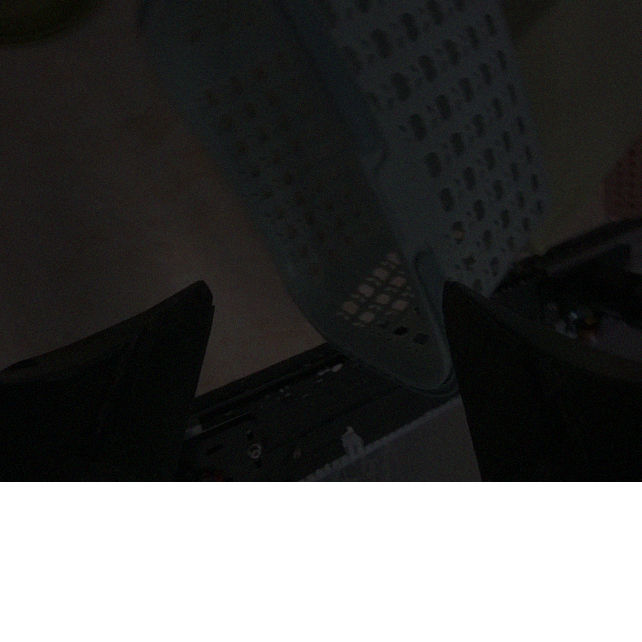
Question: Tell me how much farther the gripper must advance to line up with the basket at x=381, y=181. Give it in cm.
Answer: 5.1

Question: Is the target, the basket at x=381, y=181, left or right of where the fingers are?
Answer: right

